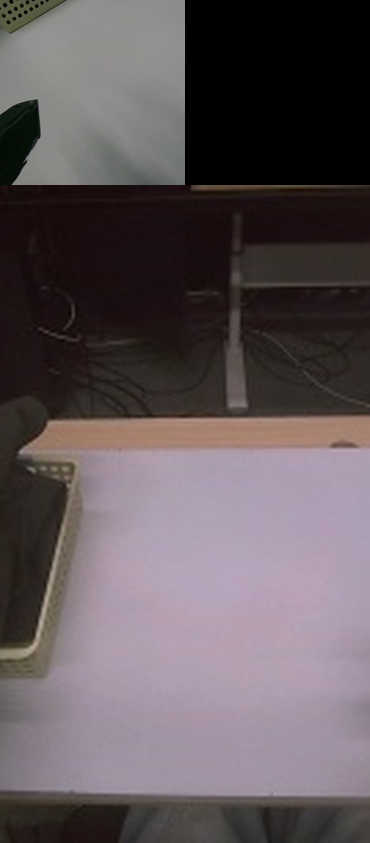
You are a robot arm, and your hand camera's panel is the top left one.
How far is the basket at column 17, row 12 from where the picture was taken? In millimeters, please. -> 372 mm
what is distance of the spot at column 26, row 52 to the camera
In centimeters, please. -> 31.9 cm
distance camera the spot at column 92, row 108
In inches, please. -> 7.7 in
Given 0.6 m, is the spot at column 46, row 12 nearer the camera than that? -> Yep
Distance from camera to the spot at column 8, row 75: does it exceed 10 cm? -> Yep
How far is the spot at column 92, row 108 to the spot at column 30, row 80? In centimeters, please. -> 12.3 cm
